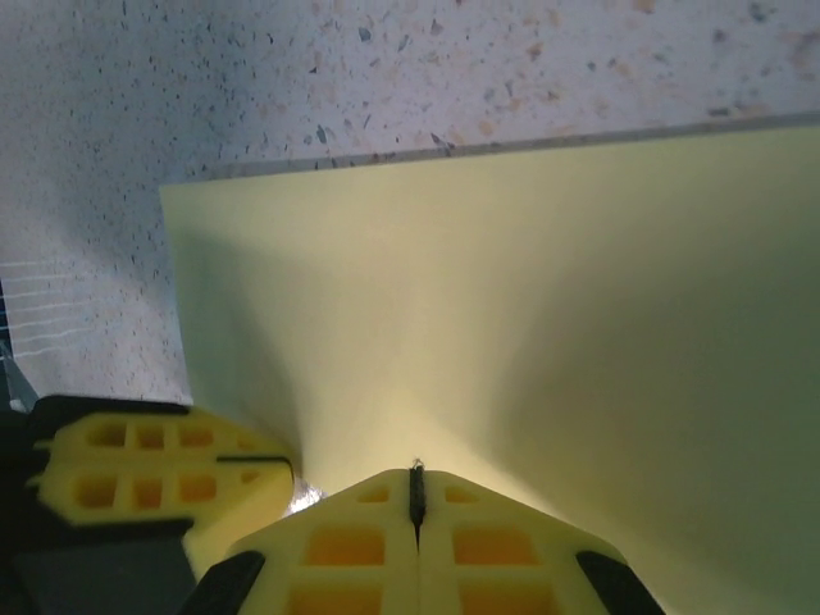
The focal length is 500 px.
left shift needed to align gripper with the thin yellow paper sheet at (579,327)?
No.

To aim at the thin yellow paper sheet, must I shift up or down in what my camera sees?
Up.

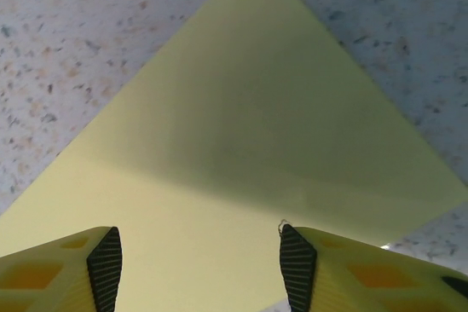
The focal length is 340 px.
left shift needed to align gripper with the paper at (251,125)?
No.

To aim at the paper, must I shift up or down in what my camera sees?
Up.

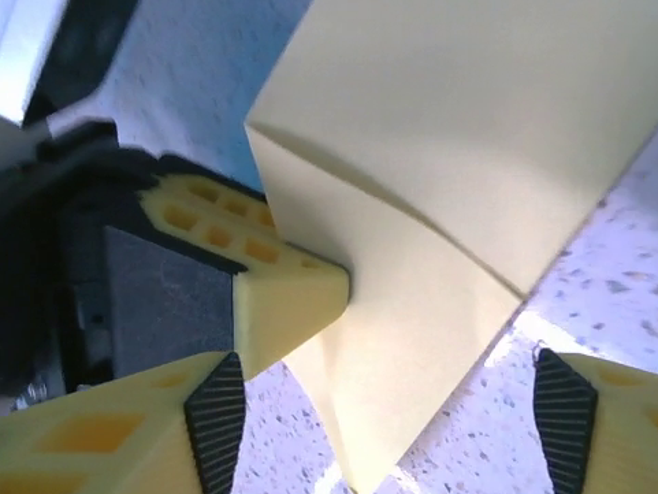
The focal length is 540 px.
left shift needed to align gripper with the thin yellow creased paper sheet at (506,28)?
No.

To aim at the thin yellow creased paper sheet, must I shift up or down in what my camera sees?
Up.

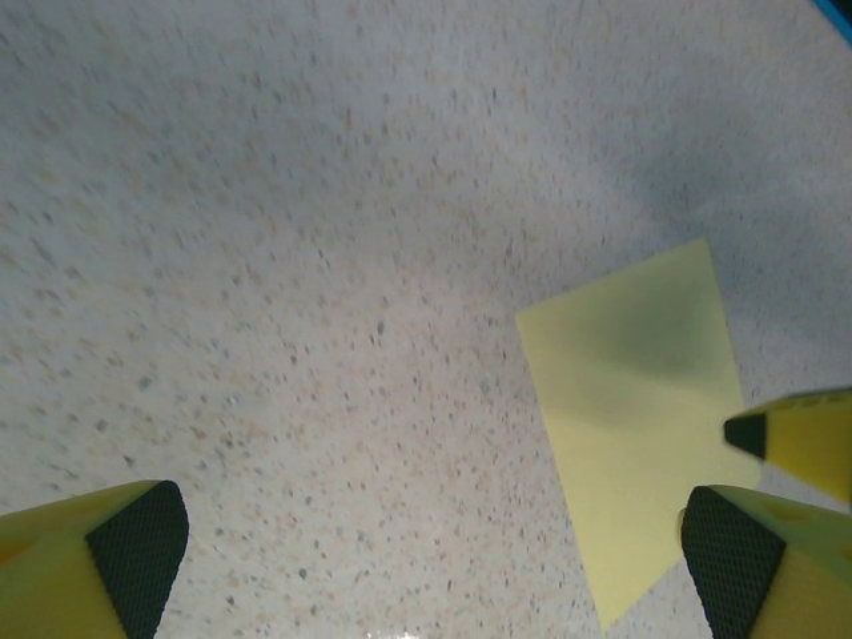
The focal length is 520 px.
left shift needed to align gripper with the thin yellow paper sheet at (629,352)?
No.

